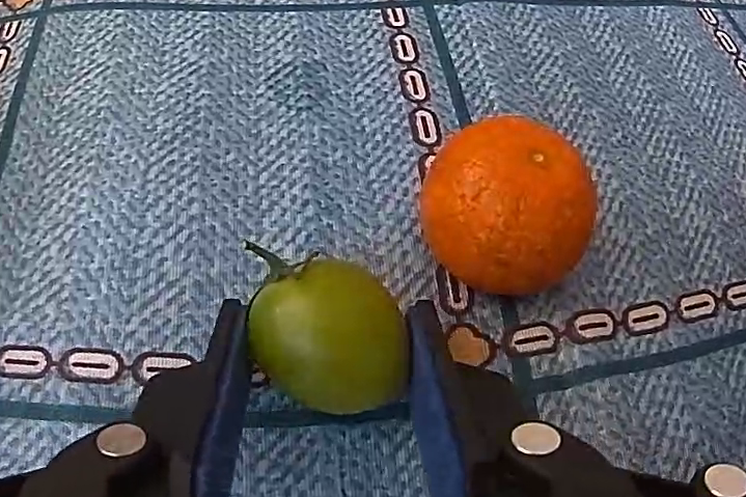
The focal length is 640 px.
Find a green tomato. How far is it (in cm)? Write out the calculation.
Position in the image: (327, 331)
Opposite edges: (248, 329), (404, 325)
Size in the image = √((404 − 248)² + (329 − 325)²) = 156 px
Physical size ≈ 2.8 cm
Depth = focal length × physical size ÷ size in the image = 640 × 2.8 ÷ 156 = 11.5 cm
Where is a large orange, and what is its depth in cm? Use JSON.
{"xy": [505, 190], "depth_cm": 12.3}
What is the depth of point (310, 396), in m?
0.110
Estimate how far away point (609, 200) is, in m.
0.157
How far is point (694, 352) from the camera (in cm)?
12.9
